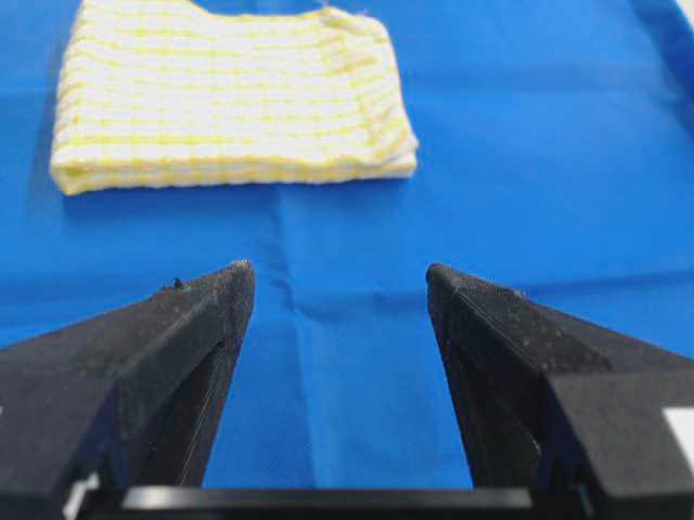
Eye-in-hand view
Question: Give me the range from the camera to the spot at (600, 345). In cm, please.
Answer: roughly 10.3 cm

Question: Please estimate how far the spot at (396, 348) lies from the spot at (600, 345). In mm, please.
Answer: roughly 208 mm

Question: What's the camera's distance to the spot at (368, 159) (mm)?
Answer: roughly 352 mm

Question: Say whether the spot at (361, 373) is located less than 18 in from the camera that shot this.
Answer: yes

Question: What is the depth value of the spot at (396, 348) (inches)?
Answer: roughly 12.2 in

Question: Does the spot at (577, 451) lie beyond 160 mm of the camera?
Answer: no

